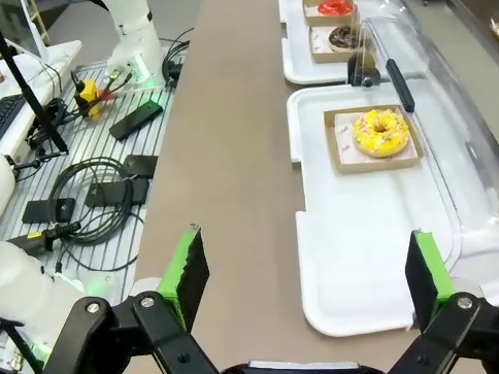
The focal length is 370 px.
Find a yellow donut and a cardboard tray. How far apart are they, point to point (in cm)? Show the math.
Yellow donut: pixel (381, 134), depth ≈ 59.6 cm
Cardboard tray: pixel (410, 155), depth ≈ 58.4 cm
Difference in the image plane ≈ 5.7 cm
Depth difference = 59.6 − 58.4 = 1.2 cm
Total distance = √(difference in the image plane² + depth difference²) = √(5.7² + 1.2²) = 5.8 cm
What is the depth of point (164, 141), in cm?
68.5
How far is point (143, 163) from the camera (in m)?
0.83
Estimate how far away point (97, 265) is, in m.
0.65
